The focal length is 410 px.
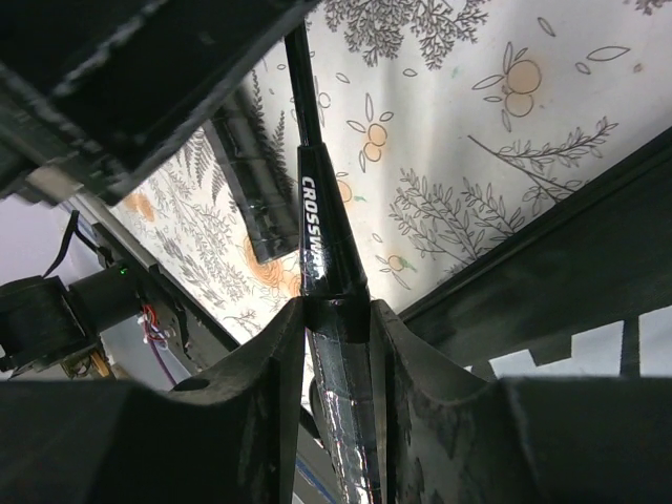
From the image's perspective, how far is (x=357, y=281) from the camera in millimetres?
135

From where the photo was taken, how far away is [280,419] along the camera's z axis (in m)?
0.083

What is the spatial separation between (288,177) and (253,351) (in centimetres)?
14.2

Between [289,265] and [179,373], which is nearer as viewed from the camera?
[289,265]

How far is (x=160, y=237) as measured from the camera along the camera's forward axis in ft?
1.269

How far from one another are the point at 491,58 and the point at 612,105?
38 mm

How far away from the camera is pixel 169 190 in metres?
0.330

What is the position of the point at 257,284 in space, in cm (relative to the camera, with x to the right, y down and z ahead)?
(-5.8, 1.9, 29.1)

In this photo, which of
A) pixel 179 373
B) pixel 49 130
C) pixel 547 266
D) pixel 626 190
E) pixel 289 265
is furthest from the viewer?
pixel 179 373

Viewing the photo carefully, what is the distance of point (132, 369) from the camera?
76.6 centimetres

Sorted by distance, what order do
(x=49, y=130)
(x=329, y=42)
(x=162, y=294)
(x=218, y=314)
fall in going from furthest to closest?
(x=162, y=294) > (x=218, y=314) > (x=329, y=42) > (x=49, y=130)

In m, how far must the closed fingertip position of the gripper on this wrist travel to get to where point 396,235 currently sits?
0.053

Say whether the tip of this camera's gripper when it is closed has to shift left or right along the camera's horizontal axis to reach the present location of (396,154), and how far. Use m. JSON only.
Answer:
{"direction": "right", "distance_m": 0.025}

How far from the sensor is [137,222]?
1.359ft

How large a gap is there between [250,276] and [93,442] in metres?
0.267

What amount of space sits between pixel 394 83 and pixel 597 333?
114 millimetres

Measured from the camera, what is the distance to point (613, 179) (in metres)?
0.116

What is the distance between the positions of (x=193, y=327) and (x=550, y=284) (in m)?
0.363

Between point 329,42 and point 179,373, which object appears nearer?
point 329,42

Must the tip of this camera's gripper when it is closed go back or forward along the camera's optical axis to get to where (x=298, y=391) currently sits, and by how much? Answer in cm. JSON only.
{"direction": "back", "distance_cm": 3.3}

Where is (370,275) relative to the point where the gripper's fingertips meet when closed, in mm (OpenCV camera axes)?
(17, -10, 58)

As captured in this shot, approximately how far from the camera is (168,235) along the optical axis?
0.371 metres

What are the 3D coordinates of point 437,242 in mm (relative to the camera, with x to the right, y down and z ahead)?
(40, -6, 171)

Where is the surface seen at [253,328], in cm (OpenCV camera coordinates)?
(-6.9, 5.7, 32.6)

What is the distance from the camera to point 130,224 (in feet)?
1.414

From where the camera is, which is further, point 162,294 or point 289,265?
point 162,294

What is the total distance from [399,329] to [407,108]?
0.291 feet
